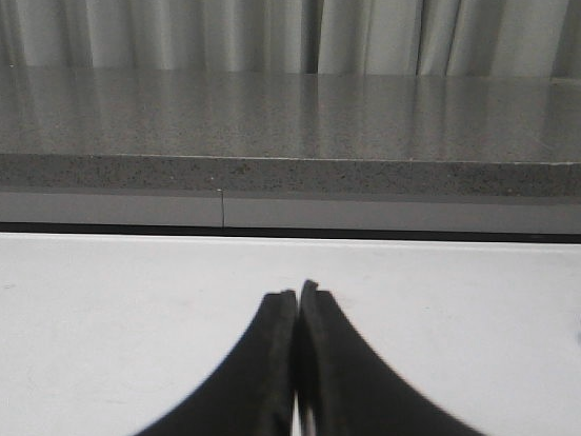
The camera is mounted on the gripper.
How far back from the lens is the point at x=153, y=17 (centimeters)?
108.4cm from the camera.
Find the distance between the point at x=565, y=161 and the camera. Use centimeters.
Roughly 55.8cm from the viewpoint.
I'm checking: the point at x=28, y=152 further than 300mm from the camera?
Yes
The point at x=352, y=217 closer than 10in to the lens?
No
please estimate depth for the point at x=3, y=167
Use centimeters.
Close to 57.1cm.
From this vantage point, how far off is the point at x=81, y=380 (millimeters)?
Maybe 381mm.
